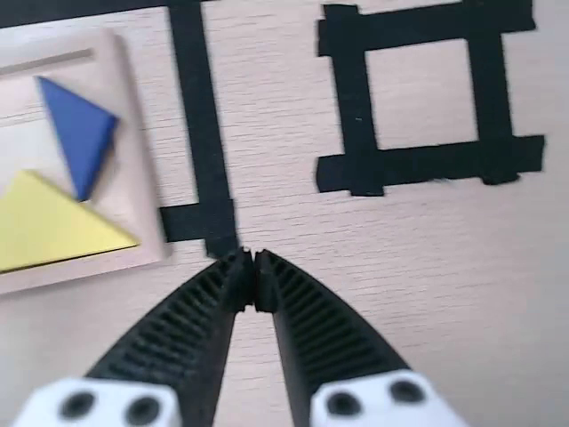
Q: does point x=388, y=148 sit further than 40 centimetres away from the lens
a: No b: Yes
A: a
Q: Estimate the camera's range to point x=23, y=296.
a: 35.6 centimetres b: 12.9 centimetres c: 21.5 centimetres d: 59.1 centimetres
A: c
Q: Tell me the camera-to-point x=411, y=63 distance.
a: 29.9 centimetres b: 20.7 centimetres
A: b
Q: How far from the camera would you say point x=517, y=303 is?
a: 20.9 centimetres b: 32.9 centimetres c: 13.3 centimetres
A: a
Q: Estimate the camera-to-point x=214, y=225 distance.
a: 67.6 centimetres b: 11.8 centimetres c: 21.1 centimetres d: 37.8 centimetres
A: c
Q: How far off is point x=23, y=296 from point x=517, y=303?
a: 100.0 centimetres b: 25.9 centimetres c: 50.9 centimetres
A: b
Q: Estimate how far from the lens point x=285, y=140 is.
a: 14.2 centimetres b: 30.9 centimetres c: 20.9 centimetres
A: c
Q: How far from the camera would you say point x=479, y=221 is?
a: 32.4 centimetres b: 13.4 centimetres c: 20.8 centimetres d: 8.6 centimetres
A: c
